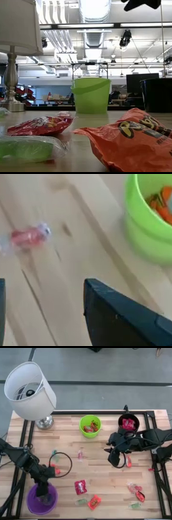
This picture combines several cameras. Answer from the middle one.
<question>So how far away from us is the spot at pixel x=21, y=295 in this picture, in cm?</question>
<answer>37.1 cm</answer>
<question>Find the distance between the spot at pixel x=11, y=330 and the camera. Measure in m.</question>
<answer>0.352 m</answer>
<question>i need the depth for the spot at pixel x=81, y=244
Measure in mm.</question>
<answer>410 mm</answer>
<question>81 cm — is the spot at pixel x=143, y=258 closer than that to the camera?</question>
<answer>Yes</answer>
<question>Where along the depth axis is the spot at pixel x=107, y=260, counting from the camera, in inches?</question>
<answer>16.0 in</answer>
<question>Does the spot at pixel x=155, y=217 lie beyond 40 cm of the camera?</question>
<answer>No</answer>
